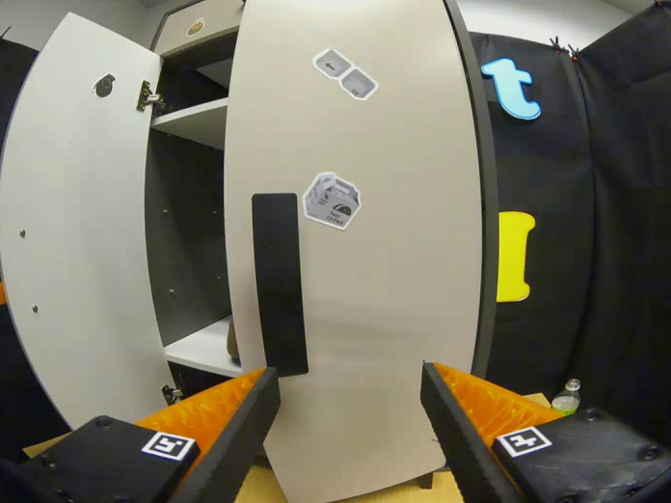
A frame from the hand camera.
The small bottle located at (567, 397) appears at a camera distance of 44.3 centimeters.
In this image, the depth of the point at (118, 308) is roughly 37.1 centimeters.
Checking the point at (523, 140) against the point at (174, 268), the one with less depth is the point at (174, 268).
Depth comparison of the point at (177, 331) and the point at (140, 392): the farther is the point at (177, 331).
The distance from the camera to the point at (166, 117) is 43.5 centimeters.
The camera sees the point at (528, 307) at a depth of 87.9 centimeters.
